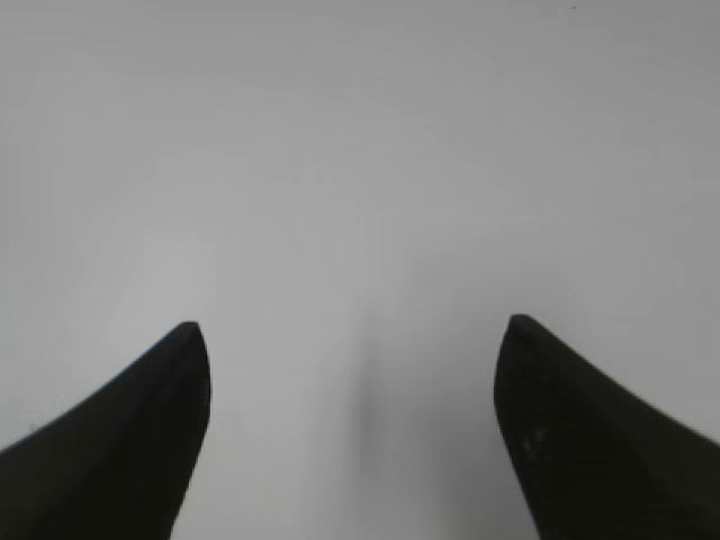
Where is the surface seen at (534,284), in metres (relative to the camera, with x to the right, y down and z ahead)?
(0.091, 0.018, 0.291)

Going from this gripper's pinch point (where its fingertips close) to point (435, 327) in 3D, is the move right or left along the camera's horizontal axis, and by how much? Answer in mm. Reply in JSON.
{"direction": "right", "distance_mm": 39}

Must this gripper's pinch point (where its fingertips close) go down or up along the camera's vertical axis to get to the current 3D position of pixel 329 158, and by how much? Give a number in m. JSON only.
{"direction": "up", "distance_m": 0.074}

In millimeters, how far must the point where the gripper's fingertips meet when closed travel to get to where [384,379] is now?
161

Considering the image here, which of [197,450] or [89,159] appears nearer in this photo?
[197,450]

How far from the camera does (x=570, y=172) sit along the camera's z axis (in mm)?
302

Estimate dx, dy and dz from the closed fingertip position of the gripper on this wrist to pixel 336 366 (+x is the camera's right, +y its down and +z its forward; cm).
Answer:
(-1.2, 3.3, 15.4)

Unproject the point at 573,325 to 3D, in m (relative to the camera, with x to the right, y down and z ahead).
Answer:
(0.110, 0.040, 0.289)

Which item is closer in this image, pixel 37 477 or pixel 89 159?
pixel 37 477

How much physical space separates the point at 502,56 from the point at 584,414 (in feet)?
0.869

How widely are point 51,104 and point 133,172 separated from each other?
5.5 centimetres

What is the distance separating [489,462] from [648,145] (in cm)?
19.2

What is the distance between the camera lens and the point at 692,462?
69mm

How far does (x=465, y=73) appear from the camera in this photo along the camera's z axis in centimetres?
30.6

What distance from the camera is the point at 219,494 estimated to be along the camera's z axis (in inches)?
10.33

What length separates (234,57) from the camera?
11.62 inches

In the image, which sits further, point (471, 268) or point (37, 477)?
point (471, 268)

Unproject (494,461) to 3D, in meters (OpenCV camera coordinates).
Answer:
(0.066, 0.106, 0.276)

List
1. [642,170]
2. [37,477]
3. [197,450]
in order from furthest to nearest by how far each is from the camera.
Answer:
[642,170]
[197,450]
[37,477]

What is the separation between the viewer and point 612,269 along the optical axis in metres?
0.296

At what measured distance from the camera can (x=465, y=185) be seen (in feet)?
0.970

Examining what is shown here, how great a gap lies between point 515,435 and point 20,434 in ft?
0.801

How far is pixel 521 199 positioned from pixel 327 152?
4.20 inches

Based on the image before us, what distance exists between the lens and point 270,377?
272mm

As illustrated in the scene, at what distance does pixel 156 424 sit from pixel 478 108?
0.256 m

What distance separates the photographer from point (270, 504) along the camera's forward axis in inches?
10.38

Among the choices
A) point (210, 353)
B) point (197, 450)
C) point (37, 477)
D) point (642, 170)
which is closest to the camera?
point (37, 477)
